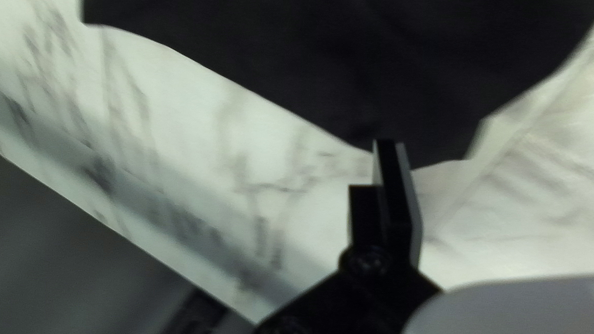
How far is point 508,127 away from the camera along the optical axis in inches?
11.61

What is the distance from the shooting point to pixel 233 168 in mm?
469

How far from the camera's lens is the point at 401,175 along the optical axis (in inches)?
4.84

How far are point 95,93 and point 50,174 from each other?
23.6 centimetres

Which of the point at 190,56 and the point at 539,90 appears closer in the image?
the point at 539,90

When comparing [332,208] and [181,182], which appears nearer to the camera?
[332,208]

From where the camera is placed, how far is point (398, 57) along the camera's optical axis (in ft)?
0.977

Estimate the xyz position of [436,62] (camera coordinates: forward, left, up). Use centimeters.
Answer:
(28.7, -7.7, 5.8)

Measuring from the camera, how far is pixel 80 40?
1.502ft

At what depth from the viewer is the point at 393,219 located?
10.8 centimetres

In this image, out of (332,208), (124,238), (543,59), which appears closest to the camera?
(543,59)

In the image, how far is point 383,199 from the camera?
115 millimetres

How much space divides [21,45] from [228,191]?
238 millimetres

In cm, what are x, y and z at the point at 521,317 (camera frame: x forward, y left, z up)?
(7.0, -3.1, -2.1)

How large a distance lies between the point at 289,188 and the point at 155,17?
0.169 metres

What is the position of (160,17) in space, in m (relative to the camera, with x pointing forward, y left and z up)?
(0.370, 0.093, 0.103)

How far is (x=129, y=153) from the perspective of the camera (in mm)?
546

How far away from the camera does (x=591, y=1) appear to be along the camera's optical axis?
8.91 inches

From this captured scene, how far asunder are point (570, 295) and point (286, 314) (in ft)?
0.158

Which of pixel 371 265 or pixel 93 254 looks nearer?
pixel 371 265

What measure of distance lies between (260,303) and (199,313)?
0.332ft

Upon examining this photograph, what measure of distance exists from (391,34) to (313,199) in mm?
184

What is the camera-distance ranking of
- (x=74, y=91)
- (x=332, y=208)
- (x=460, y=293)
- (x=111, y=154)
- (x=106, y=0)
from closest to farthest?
(x=460, y=293) → (x=106, y=0) → (x=332, y=208) → (x=74, y=91) → (x=111, y=154)
